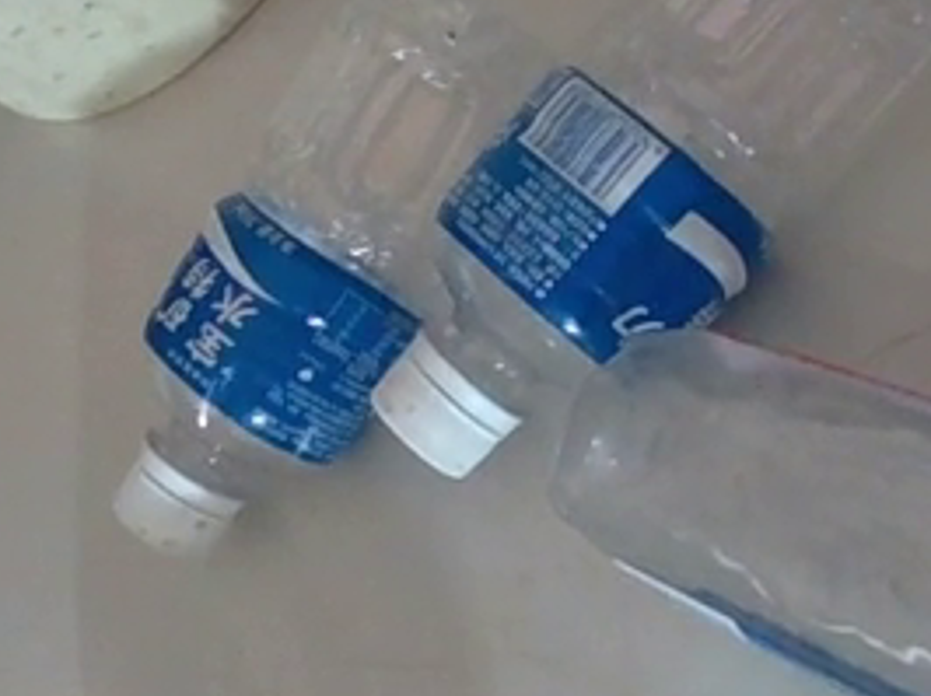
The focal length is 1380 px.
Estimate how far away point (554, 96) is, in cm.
29.9
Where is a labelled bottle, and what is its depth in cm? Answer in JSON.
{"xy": [281, 320], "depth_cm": 33.7}
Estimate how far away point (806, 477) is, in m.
0.240
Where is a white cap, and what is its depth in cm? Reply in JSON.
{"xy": [428, 400], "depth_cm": 31.1}
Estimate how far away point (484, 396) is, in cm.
30.8
